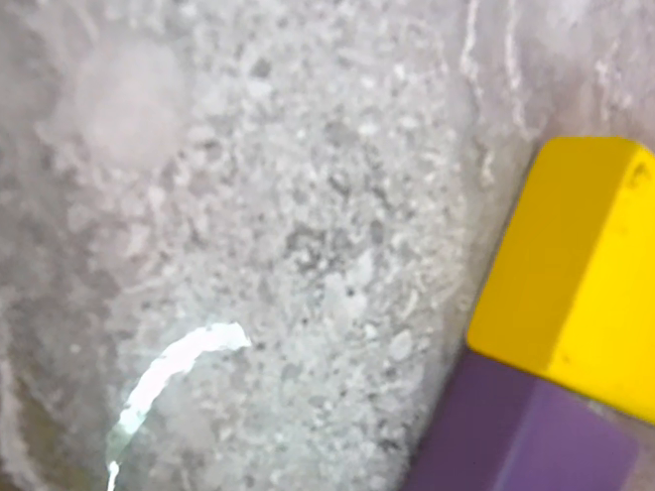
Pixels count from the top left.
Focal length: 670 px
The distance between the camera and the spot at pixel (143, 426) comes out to 7.2 cm.
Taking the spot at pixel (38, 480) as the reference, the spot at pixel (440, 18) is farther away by 2.2 cm.
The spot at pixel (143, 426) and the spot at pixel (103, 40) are 3.8 cm apart.
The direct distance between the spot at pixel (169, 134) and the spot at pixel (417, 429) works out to 5.3 cm.
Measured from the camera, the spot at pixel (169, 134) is 7.0 cm away.
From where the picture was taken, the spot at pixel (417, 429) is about 9.6 cm away.
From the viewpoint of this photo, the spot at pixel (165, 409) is 7.4 cm away.
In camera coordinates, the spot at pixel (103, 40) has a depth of 6.6 cm.
